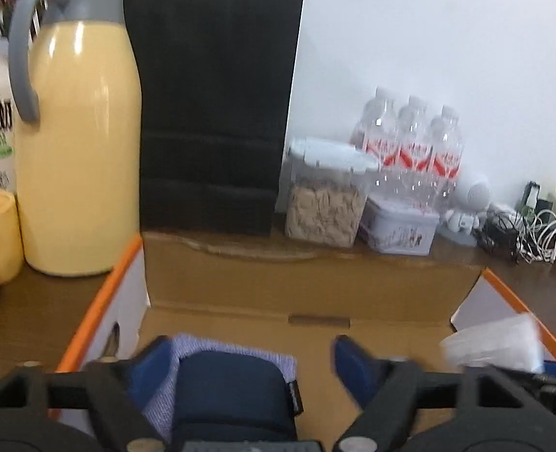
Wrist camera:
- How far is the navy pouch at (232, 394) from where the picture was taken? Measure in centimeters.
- Roughly 18.7 centimeters.
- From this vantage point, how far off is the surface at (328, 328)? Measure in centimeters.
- Roughly 31.2 centimeters.
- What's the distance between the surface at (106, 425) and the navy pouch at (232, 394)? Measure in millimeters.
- My estimate is 137 millimeters.
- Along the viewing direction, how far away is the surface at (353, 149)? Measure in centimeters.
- Roughly 50.8 centimeters from the viewpoint.
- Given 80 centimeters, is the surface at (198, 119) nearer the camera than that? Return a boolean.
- true
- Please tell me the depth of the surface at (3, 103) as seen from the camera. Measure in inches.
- The camera is 13.0 inches from the surface at (3, 103).
